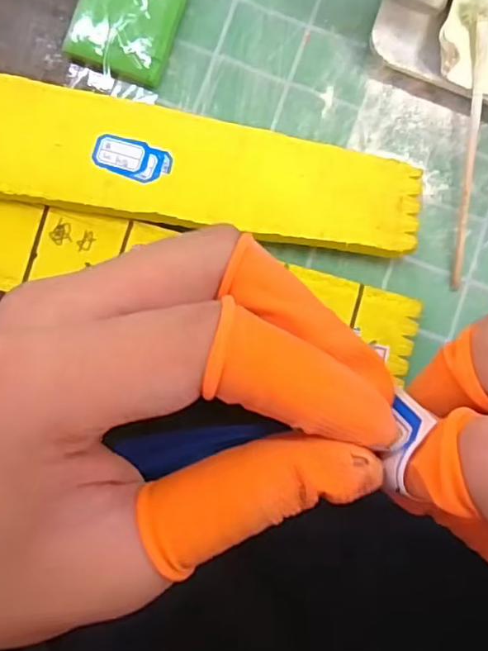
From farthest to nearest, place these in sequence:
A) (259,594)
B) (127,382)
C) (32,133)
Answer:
(32,133) → (259,594) → (127,382)

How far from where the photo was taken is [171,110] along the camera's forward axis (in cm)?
31.1

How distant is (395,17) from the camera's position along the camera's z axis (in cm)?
30.4

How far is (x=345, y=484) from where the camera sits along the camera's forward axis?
0.439 feet

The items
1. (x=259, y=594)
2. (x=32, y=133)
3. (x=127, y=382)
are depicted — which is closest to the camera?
(x=127, y=382)

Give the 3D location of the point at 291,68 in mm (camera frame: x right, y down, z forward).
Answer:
(29, -157, 323)

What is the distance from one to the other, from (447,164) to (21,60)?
262 mm

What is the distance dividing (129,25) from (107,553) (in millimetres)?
281

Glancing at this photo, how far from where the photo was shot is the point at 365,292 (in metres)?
0.324

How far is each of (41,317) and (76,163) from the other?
0.634ft

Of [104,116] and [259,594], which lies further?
[104,116]

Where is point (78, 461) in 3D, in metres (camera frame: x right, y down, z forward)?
(-0.037, 0.030, 0.136)

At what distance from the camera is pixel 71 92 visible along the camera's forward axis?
0.306 meters

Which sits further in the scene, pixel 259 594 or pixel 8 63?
pixel 8 63

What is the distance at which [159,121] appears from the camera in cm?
30.8

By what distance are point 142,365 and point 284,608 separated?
0.176 meters

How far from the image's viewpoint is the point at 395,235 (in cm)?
31.4

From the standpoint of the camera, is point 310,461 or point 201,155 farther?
point 201,155

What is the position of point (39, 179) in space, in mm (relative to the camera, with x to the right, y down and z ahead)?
(-110, -79, 298)

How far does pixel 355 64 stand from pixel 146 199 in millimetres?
153

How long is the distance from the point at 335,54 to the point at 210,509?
28.6cm

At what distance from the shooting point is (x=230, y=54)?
32.0 centimetres

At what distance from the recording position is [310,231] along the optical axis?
310 millimetres
